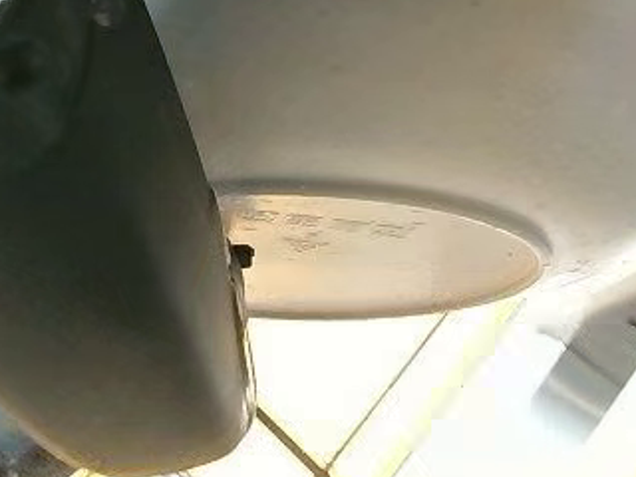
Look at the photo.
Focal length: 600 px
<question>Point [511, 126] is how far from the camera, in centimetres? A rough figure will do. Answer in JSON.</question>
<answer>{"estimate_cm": 9}</answer>
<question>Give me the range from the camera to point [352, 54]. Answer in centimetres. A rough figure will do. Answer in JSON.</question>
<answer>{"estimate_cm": 7}</answer>
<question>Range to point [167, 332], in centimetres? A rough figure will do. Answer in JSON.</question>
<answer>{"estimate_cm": 7}</answer>
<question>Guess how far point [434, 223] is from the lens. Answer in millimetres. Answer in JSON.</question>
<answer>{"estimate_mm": 129}</answer>
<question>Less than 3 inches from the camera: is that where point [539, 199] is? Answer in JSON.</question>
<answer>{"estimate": false}</answer>
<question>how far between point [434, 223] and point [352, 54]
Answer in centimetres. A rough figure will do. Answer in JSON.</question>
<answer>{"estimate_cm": 6}</answer>
